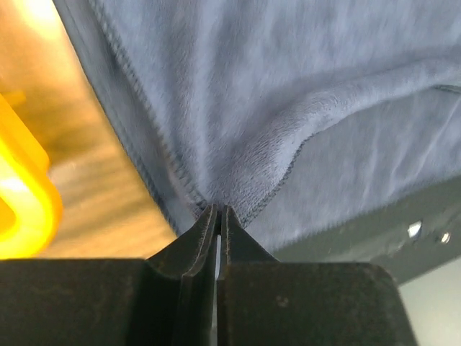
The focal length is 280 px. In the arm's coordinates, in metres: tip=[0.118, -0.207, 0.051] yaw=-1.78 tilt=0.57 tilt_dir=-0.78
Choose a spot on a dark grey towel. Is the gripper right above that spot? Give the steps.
Dark grey towel: at (220, 93)
Where the gripper would land: (209, 193)
Gap right in the image ≈ 0.012 m
Gap up in the image ≈ 0.056 m
Image right, in the arm's axes = (cos(yaw), sin(yaw)) = (cos(-1.78), sin(-1.78)) = (-0.208, -0.978)
Image up, in the arm's axes = (-sin(yaw), cos(yaw)) = (0.978, -0.208)
Move = gap right × image right + gap up × image up = 0.012 × (-0.208, -0.978) + 0.056 × (0.978, -0.208) = (0.052, -0.023) m
Goal = tip + move = (0.118, -0.207) + (0.052, -0.023) = (0.170, -0.230) m
Length of the move = √(0.052² + (-0.023)²) = 0.057 m
Lined up (within 0.02 m)? 0.057 ≥ 0.02, so no
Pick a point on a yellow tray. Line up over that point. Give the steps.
Yellow tray: at (31, 205)
Where the gripper would land: (209, 193)
Gap right in the image ≈ -0.074 m
Gap up in the image ≈ 0.029 m (as if seen from straight overhead; perspective puts the point's pixel below the landing spot)
Image right, in the arm's axes = (cos(yaw), sin(yaw)) = (cos(-1.78), sin(-1.78)) = (-0.208, -0.978)
Image up, in the arm's axes = (-sin(yaw), cos(yaw)) = (0.978, -0.208)
Move = gap right × image right + gap up × image up = -0.074 × (-0.208, -0.978) + 0.029 × (0.978, -0.208) = (0.044, 0.066) m
Goal = tip + move = (0.118, -0.207) + (0.044, 0.066) = (0.162, -0.141) m
Length of the move = √(0.044² + 0.066²) = 0.079 m
Already lined up (within 0.02 m)? 0.079 ≥ 0.02, so no
